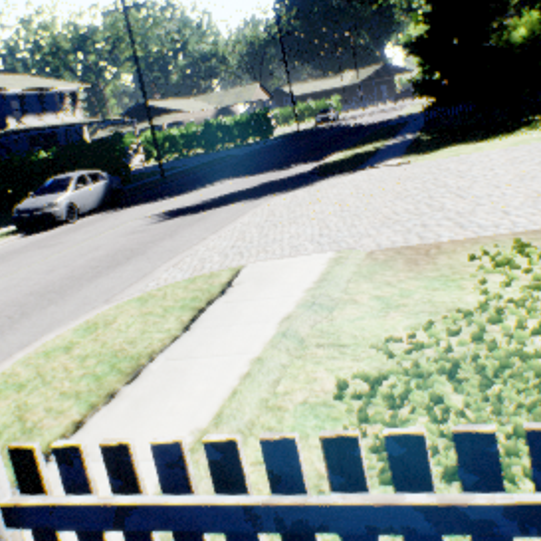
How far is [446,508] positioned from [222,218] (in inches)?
544

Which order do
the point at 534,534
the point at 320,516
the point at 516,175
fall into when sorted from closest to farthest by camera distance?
the point at 534,534, the point at 320,516, the point at 516,175

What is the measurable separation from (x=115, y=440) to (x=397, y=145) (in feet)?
76.8

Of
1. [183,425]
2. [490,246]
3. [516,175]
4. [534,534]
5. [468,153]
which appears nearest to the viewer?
[534,534]

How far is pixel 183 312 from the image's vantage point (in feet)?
26.2

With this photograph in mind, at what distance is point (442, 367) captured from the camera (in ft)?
16.5

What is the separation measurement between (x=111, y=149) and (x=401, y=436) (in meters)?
32.8

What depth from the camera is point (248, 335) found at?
665 centimetres

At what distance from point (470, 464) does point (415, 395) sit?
9.66 feet

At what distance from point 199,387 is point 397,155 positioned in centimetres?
1656

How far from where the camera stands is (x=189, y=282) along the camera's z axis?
9428 millimetres

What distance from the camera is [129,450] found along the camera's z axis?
2.20m

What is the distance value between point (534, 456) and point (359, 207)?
37.9 ft

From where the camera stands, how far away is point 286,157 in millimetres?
31361

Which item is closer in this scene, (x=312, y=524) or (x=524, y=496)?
(x=524, y=496)

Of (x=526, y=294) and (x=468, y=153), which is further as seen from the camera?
(x=468, y=153)

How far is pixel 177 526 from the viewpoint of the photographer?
217cm

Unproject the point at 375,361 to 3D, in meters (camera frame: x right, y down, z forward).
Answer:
(0.92, 0.76, 5.63)

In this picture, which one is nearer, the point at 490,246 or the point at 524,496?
the point at 524,496

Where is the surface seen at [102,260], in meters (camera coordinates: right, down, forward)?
(-3.49, -0.27, 13.22)

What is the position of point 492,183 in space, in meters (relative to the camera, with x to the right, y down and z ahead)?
(4.53, -1.83, 12.81)

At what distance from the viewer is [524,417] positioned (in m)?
4.39

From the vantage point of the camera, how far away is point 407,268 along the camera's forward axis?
322 inches
